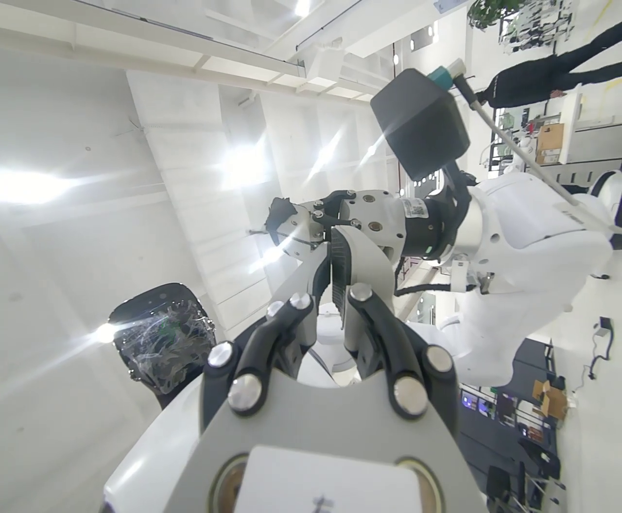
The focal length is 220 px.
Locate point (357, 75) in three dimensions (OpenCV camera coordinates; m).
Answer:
(0.820, -4.799, 6.287)

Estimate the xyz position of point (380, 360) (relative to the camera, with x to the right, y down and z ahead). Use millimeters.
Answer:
(17, 40, 71)

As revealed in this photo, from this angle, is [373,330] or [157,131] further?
[157,131]

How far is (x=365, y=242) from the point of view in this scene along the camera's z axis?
4.06 inches

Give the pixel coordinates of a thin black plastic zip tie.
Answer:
(263, 232)

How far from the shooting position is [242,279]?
242.55 inches

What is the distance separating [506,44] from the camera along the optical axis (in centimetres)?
470.6

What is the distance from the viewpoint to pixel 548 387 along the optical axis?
311.8cm

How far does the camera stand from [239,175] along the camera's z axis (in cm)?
563.8

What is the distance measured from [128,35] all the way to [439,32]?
6.664 m

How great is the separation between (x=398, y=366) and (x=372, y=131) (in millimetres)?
8540

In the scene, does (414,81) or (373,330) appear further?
(414,81)

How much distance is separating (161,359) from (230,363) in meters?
0.480

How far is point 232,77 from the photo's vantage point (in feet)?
15.450

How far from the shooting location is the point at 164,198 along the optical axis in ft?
15.167

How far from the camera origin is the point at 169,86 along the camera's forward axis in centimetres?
423.4

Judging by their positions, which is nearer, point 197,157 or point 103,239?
point 103,239

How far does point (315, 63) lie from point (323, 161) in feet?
7.828
